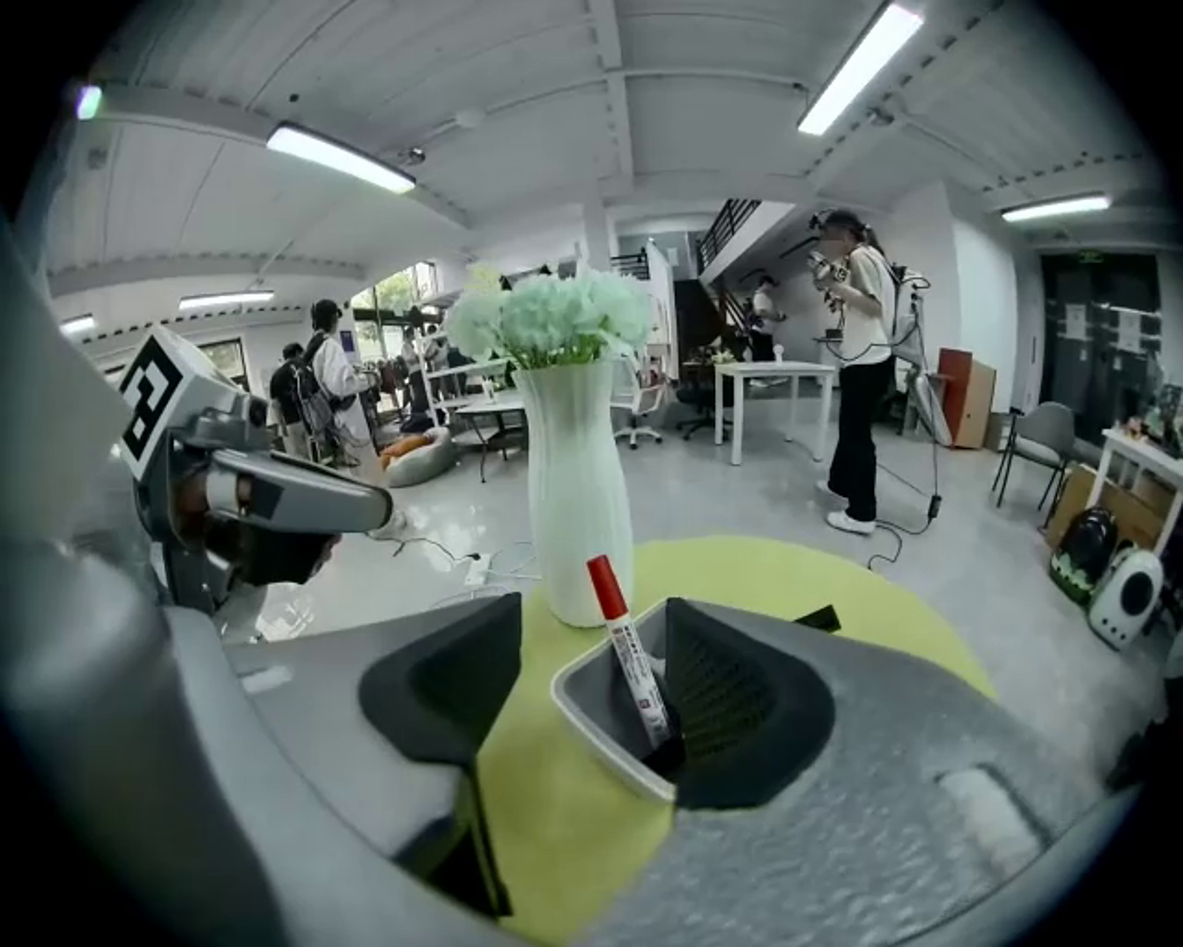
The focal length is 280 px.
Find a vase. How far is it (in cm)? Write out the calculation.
Position in the image: (581, 520)
Edge pixels: (530, 501), (626, 490)
Span in pixels = √((626 − 530)² + (501 − 490)²) = 97 px
True span ≈ 7.9 cm
Depth = focal length × true span / span in pixels = 280 × 7.9 / 97 = 22.8 cm
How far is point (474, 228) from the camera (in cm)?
255.1
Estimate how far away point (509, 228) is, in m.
2.626
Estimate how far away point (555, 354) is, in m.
0.172
